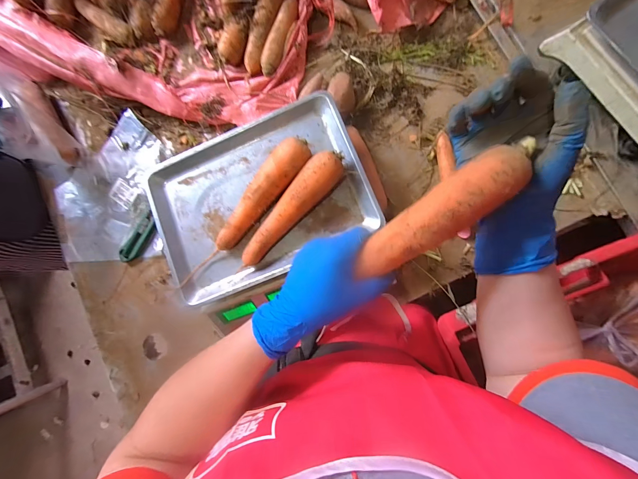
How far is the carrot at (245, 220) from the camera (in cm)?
43.9
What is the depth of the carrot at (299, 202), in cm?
42.9
